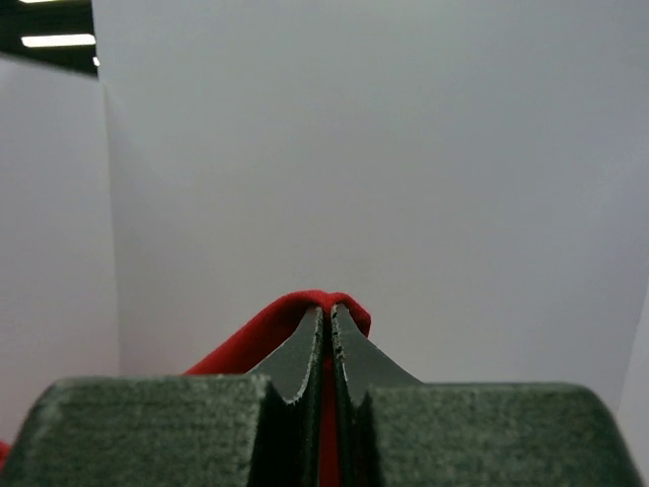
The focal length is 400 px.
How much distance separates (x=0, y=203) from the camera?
30.90 inches

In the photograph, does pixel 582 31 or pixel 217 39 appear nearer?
pixel 582 31

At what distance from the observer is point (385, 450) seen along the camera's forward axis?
0.034m

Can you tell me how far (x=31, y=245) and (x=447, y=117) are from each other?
90.2cm

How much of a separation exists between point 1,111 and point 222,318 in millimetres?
616

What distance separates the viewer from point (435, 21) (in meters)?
0.708

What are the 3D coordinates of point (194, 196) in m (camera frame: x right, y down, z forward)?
(-0.329, -0.127, 0.946)

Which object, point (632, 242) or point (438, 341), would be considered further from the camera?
point (438, 341)

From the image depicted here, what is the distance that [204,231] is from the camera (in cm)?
95.7

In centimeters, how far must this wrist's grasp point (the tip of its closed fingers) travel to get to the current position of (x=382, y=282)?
70.0

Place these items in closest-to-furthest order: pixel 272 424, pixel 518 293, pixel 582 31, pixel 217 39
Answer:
pixel 272 424, pixel 582 31, pixel 518 293, pixel 217 39

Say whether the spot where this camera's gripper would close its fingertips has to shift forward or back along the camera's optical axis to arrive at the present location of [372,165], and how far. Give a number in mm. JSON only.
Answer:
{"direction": "forward", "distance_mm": 647}

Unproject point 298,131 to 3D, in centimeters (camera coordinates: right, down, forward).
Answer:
(-7.1, -24.7, 83.1)

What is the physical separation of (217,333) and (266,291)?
0.622ft

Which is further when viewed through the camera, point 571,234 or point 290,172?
point 290,172

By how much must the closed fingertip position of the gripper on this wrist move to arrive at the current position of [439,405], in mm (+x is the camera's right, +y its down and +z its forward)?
(10, -5, -117)

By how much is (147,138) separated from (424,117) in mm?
652

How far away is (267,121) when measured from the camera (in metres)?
0.848

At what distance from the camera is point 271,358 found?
0.091 metres

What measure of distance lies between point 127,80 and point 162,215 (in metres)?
0.327

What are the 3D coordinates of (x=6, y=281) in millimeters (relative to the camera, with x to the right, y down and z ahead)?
(-676, 66, 817)

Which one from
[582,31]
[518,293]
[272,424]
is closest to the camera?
[272,424]

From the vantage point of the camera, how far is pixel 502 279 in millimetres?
760

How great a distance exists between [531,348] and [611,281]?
18.6 cm

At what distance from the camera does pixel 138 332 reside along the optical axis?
1096mm

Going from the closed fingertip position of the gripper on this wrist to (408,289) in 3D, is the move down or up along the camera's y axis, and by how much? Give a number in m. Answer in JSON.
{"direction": "down", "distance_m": 0.064}

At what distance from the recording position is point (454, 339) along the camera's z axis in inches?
32.02
